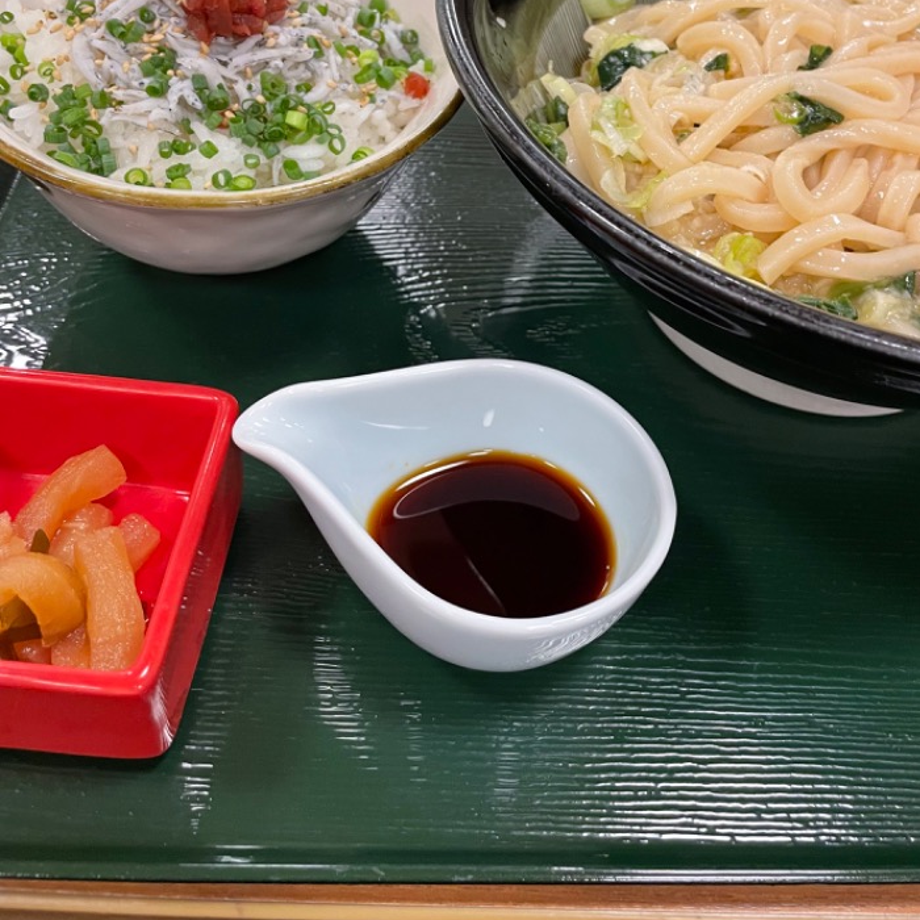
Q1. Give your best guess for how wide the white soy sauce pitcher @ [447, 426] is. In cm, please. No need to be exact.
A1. 7

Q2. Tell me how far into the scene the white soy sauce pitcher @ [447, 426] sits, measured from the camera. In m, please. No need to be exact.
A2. 0.32

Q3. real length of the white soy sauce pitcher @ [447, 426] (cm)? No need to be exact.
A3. 10

